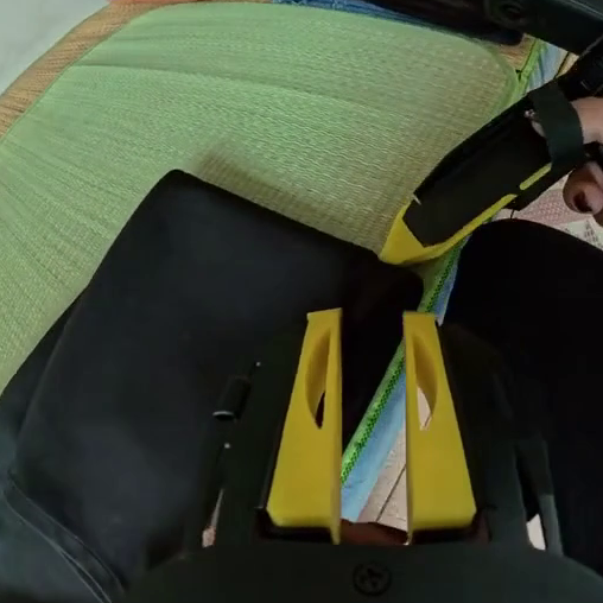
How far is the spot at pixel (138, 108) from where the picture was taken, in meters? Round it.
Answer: 0.32 meters
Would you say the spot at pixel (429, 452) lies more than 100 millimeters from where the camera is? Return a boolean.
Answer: False
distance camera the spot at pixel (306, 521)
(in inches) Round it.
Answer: 2 inches
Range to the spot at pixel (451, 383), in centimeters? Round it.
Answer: 8 centimeters
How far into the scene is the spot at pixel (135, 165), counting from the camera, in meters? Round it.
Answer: 0.28 meters
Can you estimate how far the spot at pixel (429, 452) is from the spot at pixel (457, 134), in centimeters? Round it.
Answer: 24 centimeters
